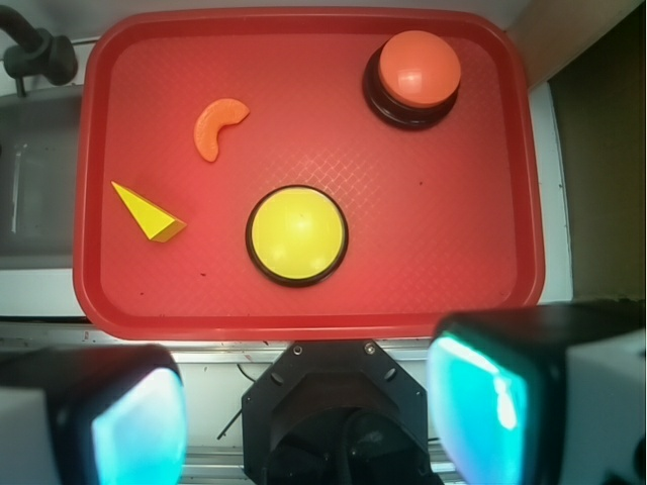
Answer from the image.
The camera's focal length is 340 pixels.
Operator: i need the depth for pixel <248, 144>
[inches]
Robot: Roughly 11.4 inches
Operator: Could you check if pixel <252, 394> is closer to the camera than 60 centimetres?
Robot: Yes
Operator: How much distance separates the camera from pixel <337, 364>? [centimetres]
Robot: Roughly 25.6 centimetres
